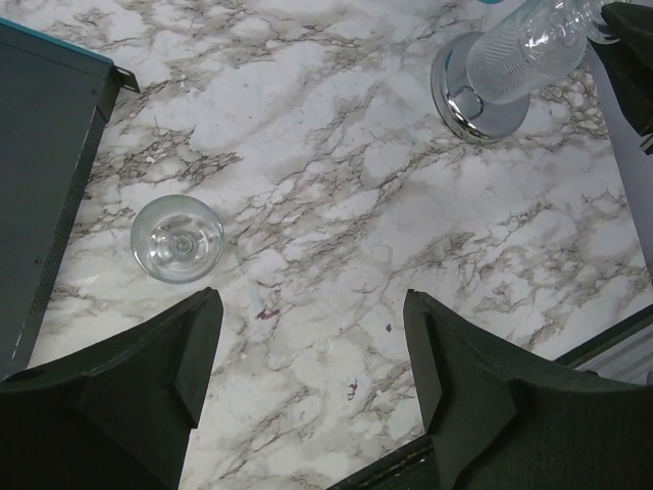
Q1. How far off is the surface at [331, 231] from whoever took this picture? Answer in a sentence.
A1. The depth is 0.46 metres.

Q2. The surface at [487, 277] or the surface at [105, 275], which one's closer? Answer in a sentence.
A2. It looks like the surface at [105, 275] is nearer.

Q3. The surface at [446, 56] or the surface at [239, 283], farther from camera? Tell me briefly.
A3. Farther: the surface at [446, 56]

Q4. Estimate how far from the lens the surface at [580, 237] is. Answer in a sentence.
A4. I'd estimate 0.58 metres.

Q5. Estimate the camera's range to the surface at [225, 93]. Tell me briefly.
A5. About 0.43 metres from the camera.

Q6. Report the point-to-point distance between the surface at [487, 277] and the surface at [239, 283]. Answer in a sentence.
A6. The distance is about 0.32 metres.

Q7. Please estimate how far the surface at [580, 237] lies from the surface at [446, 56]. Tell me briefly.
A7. 0.33 metres or so.

